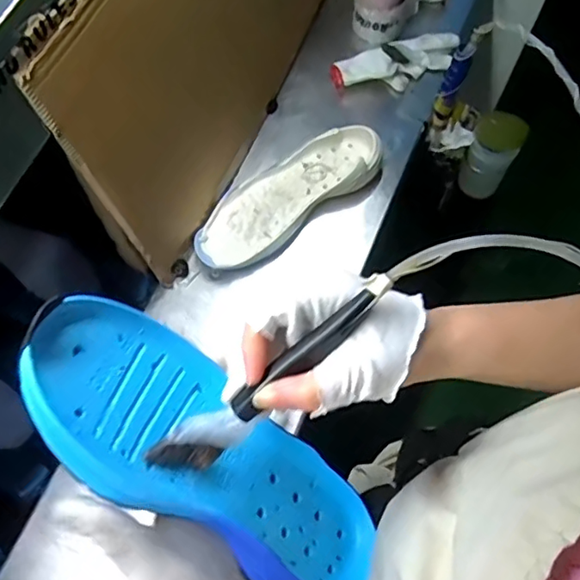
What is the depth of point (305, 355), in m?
0.30
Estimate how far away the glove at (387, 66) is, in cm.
83.9
